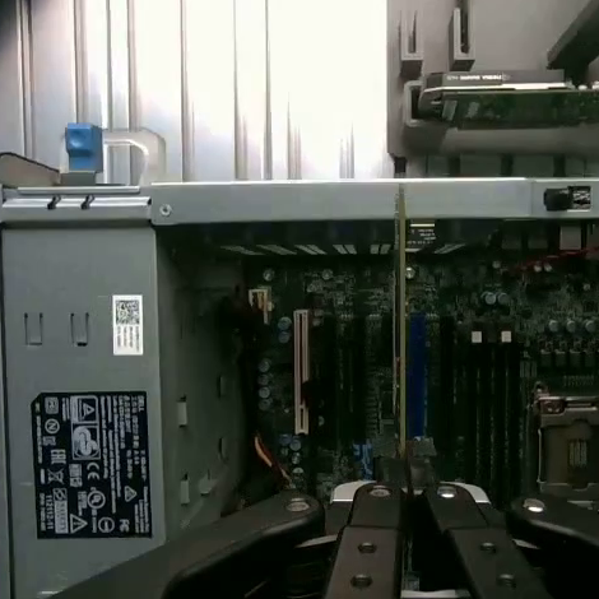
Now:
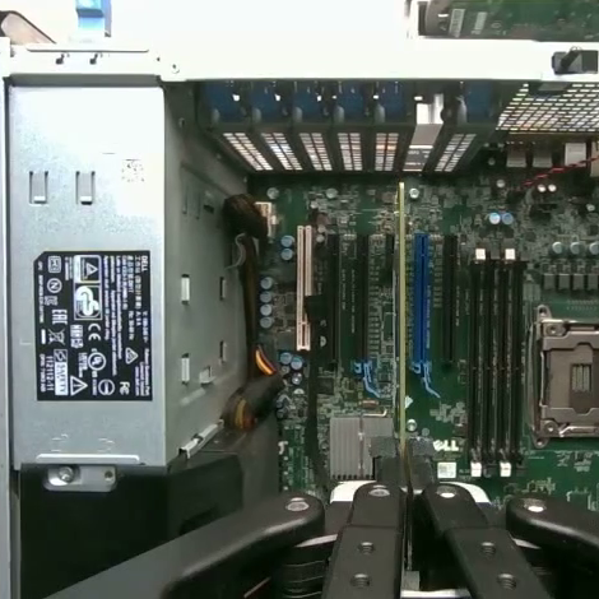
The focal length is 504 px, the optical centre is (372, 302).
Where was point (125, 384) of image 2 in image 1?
[125, 521]
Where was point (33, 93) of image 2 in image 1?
[26, 237]
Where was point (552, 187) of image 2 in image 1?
[548, 267]
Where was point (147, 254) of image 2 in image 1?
[143, 394]
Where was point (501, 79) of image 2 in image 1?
[493, 217]
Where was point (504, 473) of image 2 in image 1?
hidden
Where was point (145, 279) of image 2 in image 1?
[143, 419]
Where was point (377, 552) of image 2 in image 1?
on the gripper
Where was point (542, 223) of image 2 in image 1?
[538, 301]
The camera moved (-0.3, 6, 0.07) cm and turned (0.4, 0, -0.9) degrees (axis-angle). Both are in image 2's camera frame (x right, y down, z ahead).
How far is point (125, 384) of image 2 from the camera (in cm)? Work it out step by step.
Same point in image 1: (125, 521)
Lens distortion: small
With the camera's turn undone = (125, 521) rotated by (-0.4, 0, 0.9) degrees = (121, 521)
Parallax in y = 521 - 384 = 137 px
Pixels from centre = 521 - 302 = 219 px
Depth = (focal length * move down - pixels from centre * move ahead) / parallax = (504 * 6 - 219 * 0.07) / 137 = (3024 - 15.33) / 137 = 3008.67 / 137 = 22.0 cm
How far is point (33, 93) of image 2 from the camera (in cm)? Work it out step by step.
Same point in image 1: (26, 237)
Lens distortion: small
With the camera's turn undone = (26, 237) rotated by (-0.4, 0, 0.9) degrees = (27, 235)
Parallax in y = 235 - 93 = 142 px
Pixels from centre = 235 - 302 = -67 px
Depth = (focal length * move down - pixels from centre * move ahead) / parallax = (504 * 6 - (-67) * 0.07) / 142 = (3024 - (-4.69)) / 142 = 3028.69 / 142 = 21.3 cm
